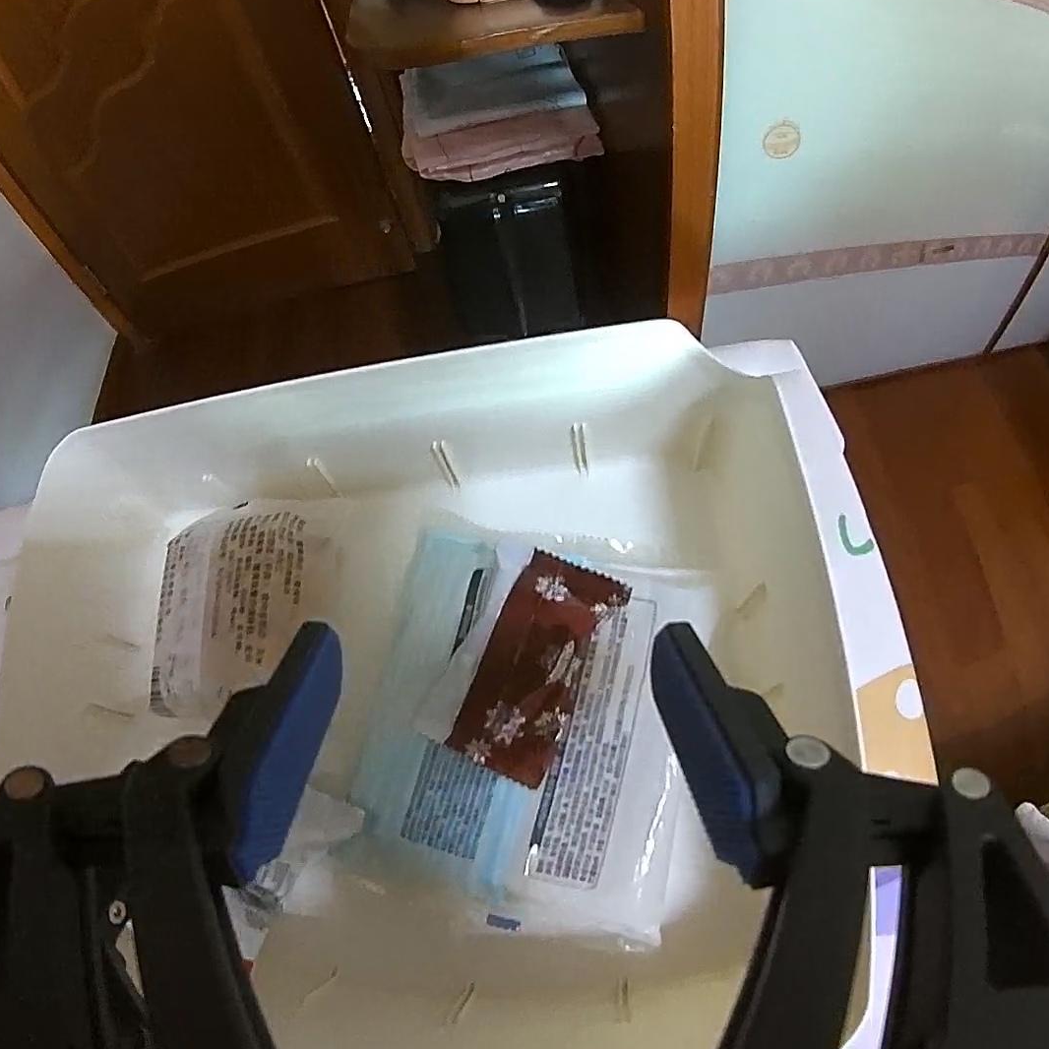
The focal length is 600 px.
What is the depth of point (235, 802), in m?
0.066
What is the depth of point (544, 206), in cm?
83.8
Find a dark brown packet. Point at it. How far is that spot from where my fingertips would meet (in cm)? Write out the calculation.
Where the fingertips would meet: pixel (500, 640), depth ≈ 12.9 cm
Dark brown packet: pixel (543, 683), depth ≈ 19.5 cm
Ahead = object depth − fingertip depth = 19.5 − 12.9 = 6.6 cm
Right of the fingertips ≈ 1.5 cm
Down from the fingertips ≈ 3.4 cm
Straight-line distance = √(ahead² + right² + down²) = √(6.6² + 1.5² + 3.4²) = 7.6 cm
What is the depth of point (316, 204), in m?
1.131
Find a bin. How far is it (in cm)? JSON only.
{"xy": [98, 467], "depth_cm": 24.5}
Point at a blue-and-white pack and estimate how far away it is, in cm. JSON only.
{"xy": [463, 792], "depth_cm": 19.1}
